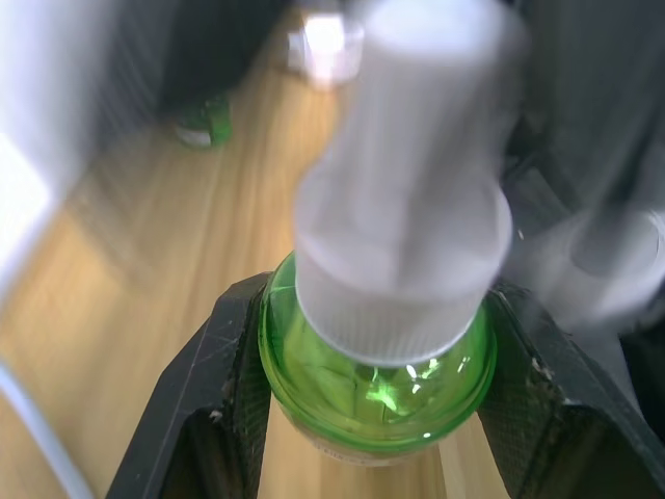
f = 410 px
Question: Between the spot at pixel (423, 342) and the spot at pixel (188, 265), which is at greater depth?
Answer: The spot at pixel (188, 265)

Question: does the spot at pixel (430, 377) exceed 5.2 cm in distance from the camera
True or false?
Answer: True

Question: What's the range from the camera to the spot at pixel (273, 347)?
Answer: 7.1 cm

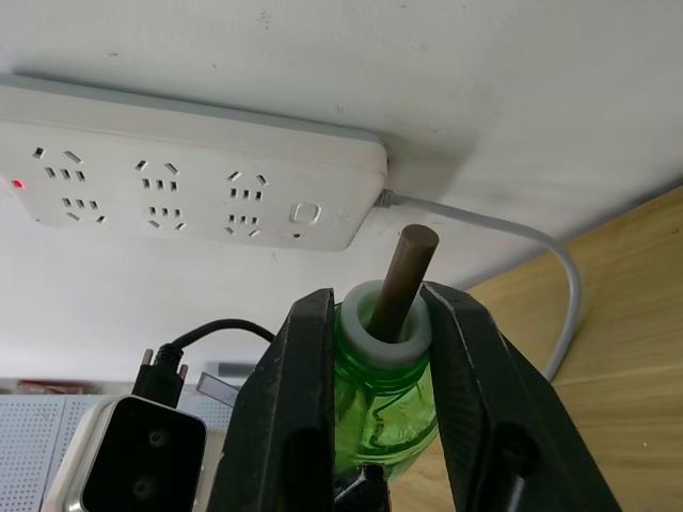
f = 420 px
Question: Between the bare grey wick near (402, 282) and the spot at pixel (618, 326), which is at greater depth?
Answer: The spot at pixel (618, 326)

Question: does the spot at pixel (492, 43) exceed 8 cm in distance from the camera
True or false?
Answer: True

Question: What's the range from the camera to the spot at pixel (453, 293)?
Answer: 9.1 cm

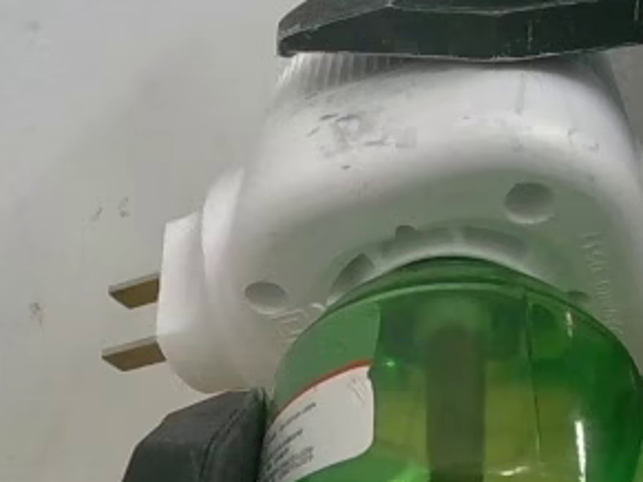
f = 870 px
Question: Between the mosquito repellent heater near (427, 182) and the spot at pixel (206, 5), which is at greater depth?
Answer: The spot at pixel (206, 5)

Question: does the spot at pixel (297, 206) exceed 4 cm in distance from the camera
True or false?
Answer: True

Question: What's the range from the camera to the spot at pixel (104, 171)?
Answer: 21.2 cm

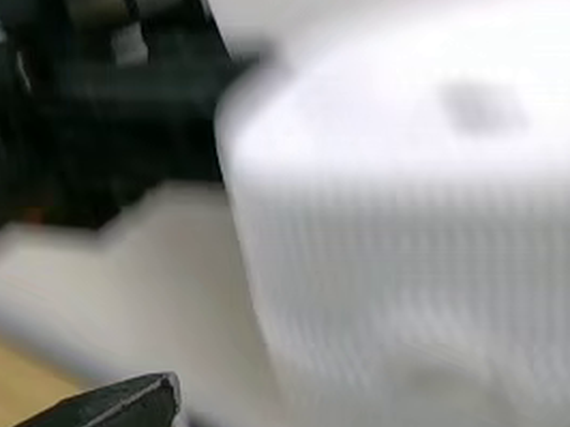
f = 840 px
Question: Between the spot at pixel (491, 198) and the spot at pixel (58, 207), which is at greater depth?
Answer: The spot at pixel (58, 207)

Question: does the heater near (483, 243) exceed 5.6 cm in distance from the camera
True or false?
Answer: True

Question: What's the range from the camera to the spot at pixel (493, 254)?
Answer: 8.7 cm

